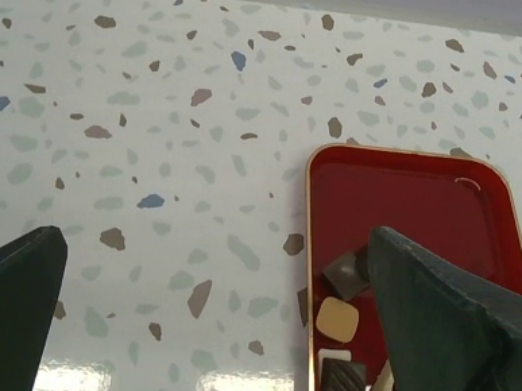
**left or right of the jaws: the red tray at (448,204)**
Right

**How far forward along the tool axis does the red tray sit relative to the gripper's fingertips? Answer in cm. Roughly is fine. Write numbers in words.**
Seventeen centimetres

